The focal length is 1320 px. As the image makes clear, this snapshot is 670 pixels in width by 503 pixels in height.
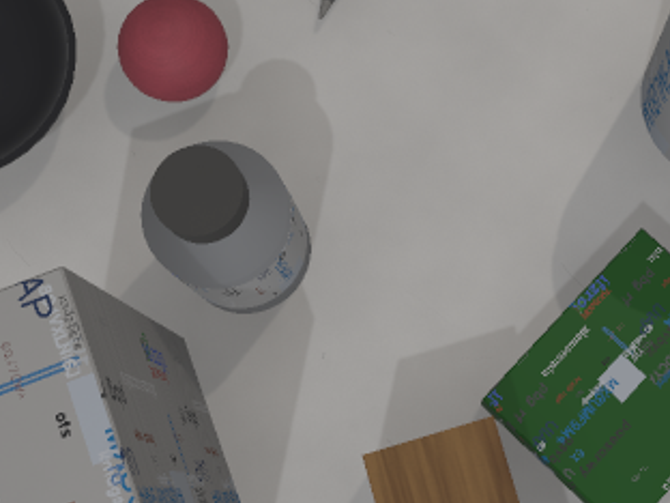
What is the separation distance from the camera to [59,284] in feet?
1.197

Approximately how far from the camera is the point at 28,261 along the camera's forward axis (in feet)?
1.758

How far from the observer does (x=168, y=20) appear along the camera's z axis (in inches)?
19.86

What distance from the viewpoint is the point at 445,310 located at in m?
0.516

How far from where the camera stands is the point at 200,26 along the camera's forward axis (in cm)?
50.8

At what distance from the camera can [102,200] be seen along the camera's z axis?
53.8cm
